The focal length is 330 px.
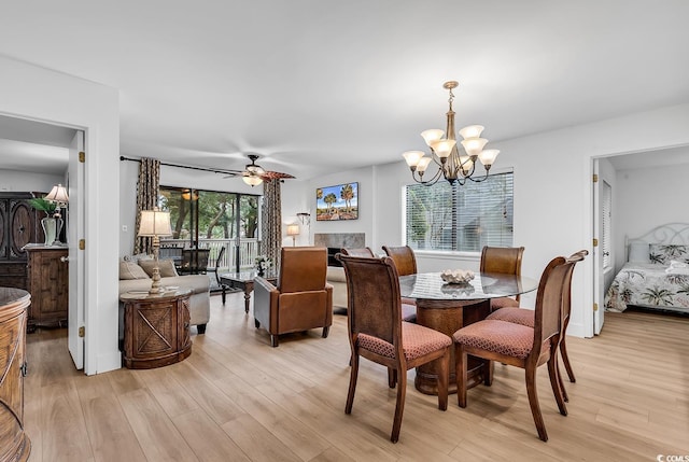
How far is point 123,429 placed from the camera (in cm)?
196

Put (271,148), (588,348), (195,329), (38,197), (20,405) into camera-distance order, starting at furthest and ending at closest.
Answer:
(38,197), (271,148), (195,329), (588,348), (20,405)

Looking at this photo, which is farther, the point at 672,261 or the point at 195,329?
the point at 672,261

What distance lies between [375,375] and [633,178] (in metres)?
6.56

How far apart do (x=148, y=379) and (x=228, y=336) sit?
3.62 feet

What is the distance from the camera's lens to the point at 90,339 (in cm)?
269

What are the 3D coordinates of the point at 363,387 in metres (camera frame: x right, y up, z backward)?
(0.14, -1.19, -2.50)

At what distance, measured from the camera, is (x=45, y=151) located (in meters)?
4.86

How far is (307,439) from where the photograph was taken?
1.85 m

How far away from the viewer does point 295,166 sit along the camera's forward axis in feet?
20.5

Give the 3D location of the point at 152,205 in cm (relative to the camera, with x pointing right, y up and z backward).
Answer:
(-330, 44, -560)

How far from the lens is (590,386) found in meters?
2.50

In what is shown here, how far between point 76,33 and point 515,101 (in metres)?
3.49

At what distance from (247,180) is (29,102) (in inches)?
111

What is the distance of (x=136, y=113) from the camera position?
3.48m

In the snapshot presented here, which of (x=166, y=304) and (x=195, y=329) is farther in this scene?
(x=195, y=329)

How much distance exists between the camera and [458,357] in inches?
85.8

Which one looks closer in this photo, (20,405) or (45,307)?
(20,405)

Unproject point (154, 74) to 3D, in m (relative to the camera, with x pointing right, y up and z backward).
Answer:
(-1.53, 1.26, -2.63)

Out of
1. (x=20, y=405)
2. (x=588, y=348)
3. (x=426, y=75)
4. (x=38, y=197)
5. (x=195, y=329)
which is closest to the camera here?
(x=20, y=405)

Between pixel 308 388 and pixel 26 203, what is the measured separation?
6.47m

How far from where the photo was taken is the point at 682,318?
4.53m

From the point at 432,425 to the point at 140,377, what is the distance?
2.29m
